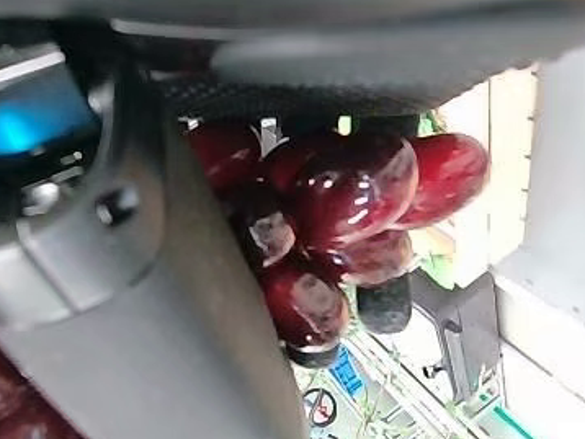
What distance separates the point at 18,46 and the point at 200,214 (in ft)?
0.087

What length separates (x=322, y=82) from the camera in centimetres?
7.0

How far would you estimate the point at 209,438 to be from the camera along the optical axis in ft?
0.226

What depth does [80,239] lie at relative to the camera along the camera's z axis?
0.048m

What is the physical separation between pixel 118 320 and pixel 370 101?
52mm

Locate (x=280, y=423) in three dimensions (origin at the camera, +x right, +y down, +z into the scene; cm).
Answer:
(-0.2, 3.3, 7.7)

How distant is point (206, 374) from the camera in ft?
0.207

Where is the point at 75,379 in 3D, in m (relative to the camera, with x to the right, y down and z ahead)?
(-0.027, 0.020, 0.058)

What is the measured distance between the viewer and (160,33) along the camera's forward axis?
0.170 ft

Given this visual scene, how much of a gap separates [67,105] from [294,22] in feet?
0.081

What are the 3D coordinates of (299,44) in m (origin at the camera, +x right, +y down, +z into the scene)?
(0.001, -0.019, 0.057)

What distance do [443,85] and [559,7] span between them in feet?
0.067

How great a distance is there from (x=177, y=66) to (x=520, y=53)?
0.126 feet

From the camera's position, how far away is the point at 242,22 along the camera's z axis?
51mm

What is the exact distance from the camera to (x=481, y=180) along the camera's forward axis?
0.113m

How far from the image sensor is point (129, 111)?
53 mm

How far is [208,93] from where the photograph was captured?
7.1 cm

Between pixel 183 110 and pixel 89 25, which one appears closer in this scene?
pixel 89 25

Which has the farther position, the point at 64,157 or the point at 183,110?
the point at 183,110

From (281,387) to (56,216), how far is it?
4.7cm
